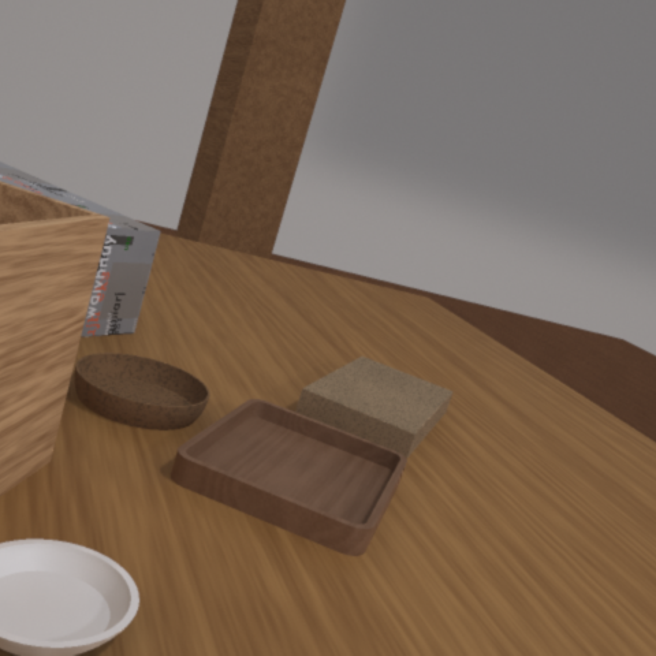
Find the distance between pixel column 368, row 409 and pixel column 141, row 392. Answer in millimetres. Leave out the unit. 159
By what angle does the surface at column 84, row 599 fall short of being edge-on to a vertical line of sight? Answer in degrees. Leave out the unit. 90
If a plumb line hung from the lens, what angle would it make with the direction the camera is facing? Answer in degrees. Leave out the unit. 77
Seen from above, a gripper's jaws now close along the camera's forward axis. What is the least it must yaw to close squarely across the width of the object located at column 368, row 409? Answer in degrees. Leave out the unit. 70
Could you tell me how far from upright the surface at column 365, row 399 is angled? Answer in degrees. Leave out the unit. 90
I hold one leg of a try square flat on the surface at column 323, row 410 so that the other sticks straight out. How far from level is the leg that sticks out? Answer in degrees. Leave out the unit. 0
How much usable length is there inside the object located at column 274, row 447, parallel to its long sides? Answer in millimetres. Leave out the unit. 120
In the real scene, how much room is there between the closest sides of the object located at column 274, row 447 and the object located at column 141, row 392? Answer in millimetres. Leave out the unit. 16
